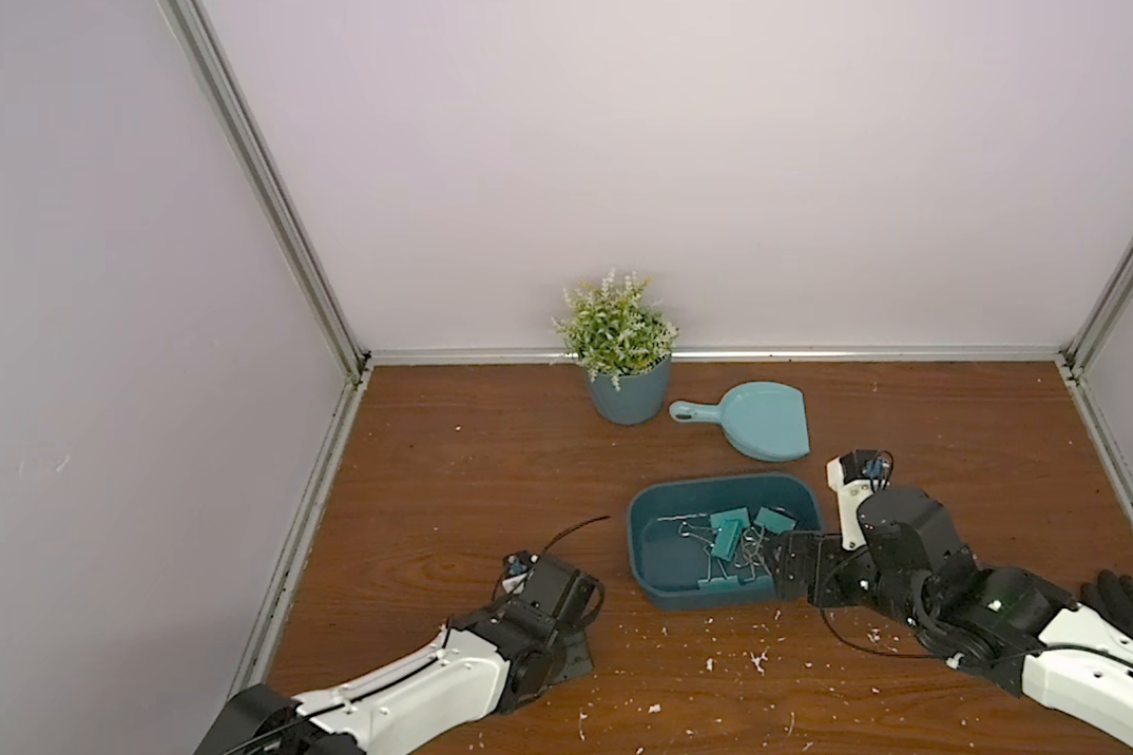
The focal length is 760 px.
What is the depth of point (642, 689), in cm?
89.3
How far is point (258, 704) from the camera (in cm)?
46.5
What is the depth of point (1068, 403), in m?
1.182
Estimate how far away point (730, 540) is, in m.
0.993
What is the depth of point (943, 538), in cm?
58.8
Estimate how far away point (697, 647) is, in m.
0.923
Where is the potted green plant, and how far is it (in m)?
(613, 327), 1.029 m
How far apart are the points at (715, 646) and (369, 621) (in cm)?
43.2
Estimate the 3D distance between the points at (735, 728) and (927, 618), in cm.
36.3
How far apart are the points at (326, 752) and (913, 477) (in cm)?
85.3
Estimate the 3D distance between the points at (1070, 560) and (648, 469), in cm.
57.7
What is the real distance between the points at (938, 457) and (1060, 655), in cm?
62.8
